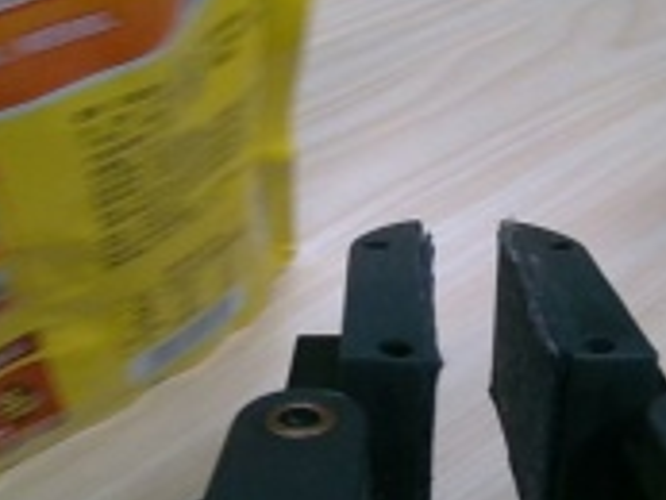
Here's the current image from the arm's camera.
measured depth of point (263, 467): 6.8 cm
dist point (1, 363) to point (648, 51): 26.8 cm
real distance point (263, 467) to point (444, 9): 29.2 cm
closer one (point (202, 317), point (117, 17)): point (117, 17)
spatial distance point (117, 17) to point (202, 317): 8.6 cm
